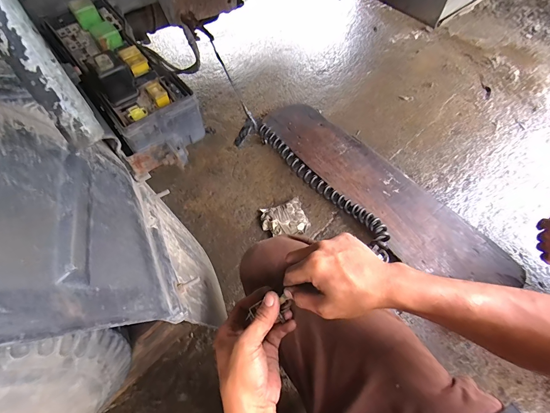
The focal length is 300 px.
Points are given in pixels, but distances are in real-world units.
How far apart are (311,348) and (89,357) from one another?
26.9cm

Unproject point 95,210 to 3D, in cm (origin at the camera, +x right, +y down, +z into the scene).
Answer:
(-15.0, 0.3, 24.9)

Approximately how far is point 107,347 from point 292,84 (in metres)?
1.247

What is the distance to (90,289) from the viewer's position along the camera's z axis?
8.74 inches

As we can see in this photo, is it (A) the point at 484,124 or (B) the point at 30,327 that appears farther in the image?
(A) the point at 484,124

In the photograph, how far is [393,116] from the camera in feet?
4.234

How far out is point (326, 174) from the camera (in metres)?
0.977

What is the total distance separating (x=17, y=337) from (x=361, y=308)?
0.279 metres

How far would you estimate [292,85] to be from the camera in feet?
4.422

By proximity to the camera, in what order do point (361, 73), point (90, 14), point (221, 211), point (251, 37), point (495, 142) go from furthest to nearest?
point (251, 37) → point (361, 73) → point (495, 142) → point (221, 211) → point (90, 14)

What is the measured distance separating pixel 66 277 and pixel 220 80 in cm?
128.7

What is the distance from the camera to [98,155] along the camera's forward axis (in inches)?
10.93

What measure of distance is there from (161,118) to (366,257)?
269mm

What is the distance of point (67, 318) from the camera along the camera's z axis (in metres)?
0.196

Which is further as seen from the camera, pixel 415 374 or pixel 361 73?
pixel 361 73

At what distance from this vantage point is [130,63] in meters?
0.335

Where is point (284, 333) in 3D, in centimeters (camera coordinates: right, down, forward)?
(1.2, 16.4, 38.5)

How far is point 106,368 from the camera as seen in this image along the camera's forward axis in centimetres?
40.4

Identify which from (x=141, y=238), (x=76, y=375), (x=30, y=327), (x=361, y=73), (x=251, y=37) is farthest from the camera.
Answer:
(x=251, y=37)

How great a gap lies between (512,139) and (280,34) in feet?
4.023

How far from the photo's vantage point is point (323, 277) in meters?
0.318

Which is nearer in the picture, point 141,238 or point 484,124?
point 141,238

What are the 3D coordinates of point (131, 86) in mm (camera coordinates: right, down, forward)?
(-157, -131, 326)
